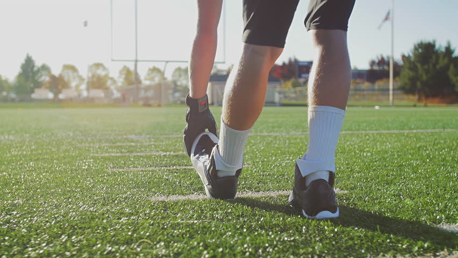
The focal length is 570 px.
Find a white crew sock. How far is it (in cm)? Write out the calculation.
Position in the image: (322, 137)
Endpoints: (307, 185), (328, 106)
Size in the image = √((328 - 307)² + (185 - 106)²) = 82 px
True size ≈ 19.6 cm
Distance from the camera = focal length × true size / size in the image = 570 × 19.6 / 82 = 136.2 cm
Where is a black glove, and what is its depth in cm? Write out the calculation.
Position in the image: (197, 121)
Endpoints: (189, 156), (205, 94)
Size in the image = √((205 - 189)² + (156 - 94)²) = 64 px
True size ≈ 18.6 cm
Distance from the camera = focal length × true size / size in the image = 570 × 18.6 / 64 = 165.7 cm
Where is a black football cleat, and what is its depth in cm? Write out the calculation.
Position in the image: (209, 169)
Endpoints: (197, 136), (227, 199)
Size in the image = √((227 - 197)² + (199 - 136)²) = 70 px
True size ≈ 18.5 cm
Distance from the camera = focal length × true size / size in the image = 570 × 18.5 / 70 = 150.6 cm
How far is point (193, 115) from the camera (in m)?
1.67
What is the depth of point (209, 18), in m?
1.60
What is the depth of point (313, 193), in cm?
133.5
